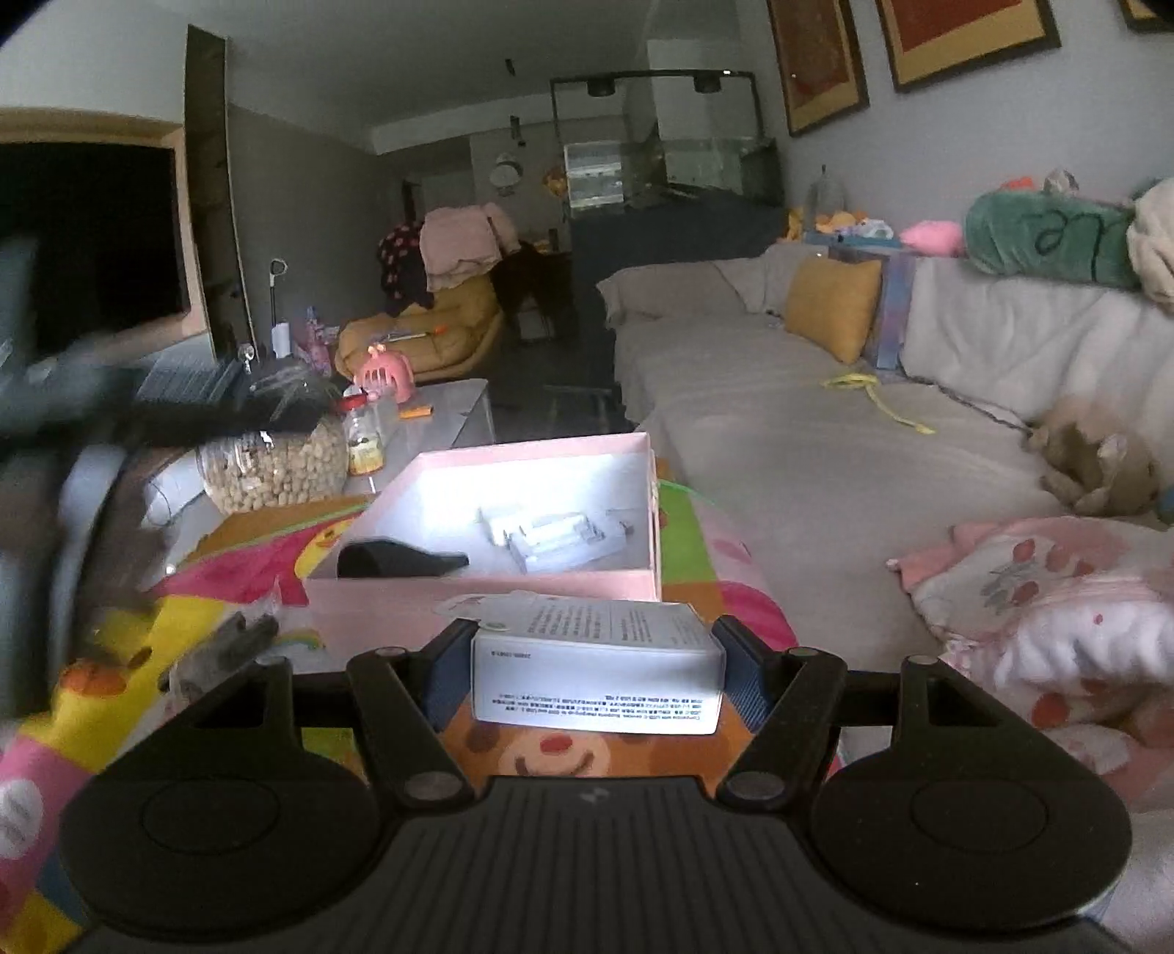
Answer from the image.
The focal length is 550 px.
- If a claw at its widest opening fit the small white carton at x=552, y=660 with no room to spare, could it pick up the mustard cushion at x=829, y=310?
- No.
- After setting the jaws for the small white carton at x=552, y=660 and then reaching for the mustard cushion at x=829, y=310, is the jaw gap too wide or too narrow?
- Too narrow.
